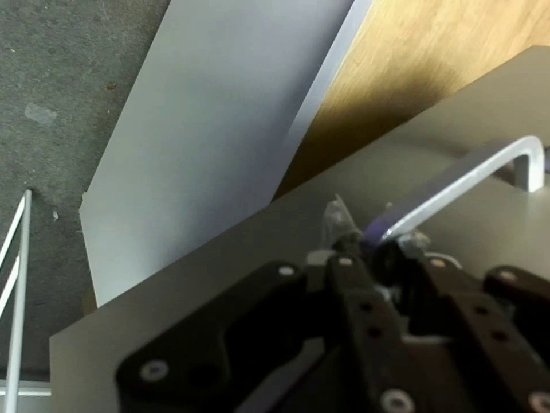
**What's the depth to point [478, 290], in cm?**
approximately 10.8 cm

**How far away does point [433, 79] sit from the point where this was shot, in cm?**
approximately 41.2 cm

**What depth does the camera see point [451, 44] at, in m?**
approximately 0.400 m

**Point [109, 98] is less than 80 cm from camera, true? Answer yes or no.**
no

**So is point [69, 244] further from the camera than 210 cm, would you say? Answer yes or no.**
no

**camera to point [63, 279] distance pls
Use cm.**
approximately 125.7 cm

